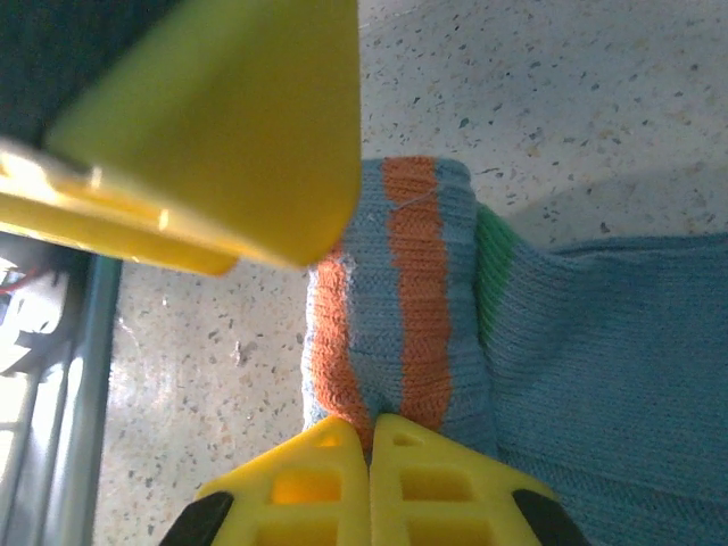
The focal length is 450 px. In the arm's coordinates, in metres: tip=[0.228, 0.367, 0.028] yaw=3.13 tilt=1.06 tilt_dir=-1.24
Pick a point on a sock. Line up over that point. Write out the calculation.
Sock: pixel (390, 347)
Going straight down, the gripper lands at: (372, 443)
Error right in the picture ≈ 0.013 m
Error up in the picture ≈ 0.015 m
Picture right, in the arm's axes = (cos(yaw), sin(yaw)) = (cos(3.13), sin(3.13)) = (-1.000, 0.012)
Picture up, in the arm's axes = (-sin(yaw), cos(yaw)) = (-0.012, -1.000)
Move = error right × picture right + error up × picture up = 0.013 × (-1.000, 0.012) + 0.015 × (-0.012, -1.000) = (-0.013, -0.015) m
New position = tip + move = (0.228, 0.367) + (-0.013, -0.015) = (0.215, 0.352) m
Distance to move = √((-0.013)² + (-0.015)²) = 0.01985 m
Already lined up (within 0.02 m)? 0.01985 < 0.02, so yes
